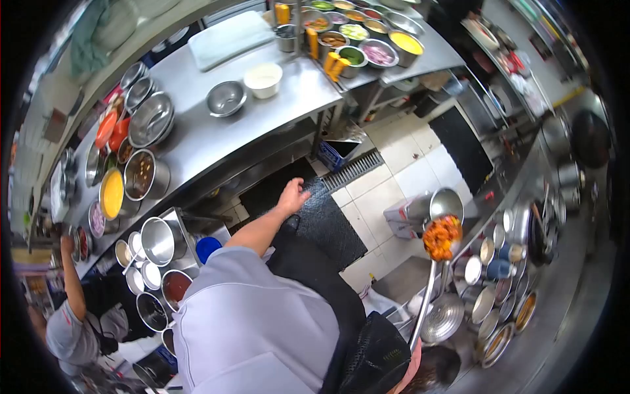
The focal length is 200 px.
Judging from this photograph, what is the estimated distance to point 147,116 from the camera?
54.0 centimetres

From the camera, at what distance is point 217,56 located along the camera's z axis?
0.648 m

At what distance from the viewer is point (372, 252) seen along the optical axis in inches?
57.72

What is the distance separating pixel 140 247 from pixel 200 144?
0.461 m

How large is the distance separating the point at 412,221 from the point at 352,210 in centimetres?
51.8

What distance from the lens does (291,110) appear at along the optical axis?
26.99 inches

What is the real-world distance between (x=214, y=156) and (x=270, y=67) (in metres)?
0.397

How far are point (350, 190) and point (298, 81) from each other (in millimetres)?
972

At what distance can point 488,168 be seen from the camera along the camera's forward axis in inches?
64.54

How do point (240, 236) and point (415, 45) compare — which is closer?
point (240, 236)

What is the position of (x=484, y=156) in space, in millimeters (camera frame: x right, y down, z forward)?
(1913, -435, 1645)

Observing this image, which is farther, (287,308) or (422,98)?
(422,98)

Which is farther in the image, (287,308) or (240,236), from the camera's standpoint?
(240,236)

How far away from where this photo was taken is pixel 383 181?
1.575 metres

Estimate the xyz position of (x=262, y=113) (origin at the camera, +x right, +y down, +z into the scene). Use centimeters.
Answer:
(-19.5, -31.2, 70.4)

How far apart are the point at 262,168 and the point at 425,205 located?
106.6cm

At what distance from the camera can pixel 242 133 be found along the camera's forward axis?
675mm

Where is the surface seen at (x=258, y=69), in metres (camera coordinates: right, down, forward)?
(-0.215, -0.483, 0.643)

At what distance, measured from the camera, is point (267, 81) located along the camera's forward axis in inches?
24.85

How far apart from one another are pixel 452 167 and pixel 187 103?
212.2cm

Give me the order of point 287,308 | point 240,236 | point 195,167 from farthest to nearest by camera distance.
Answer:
point 195,167 > point 240,236 > point 287,308

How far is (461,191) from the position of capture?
1582mm

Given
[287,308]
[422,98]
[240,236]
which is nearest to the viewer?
[287,308]
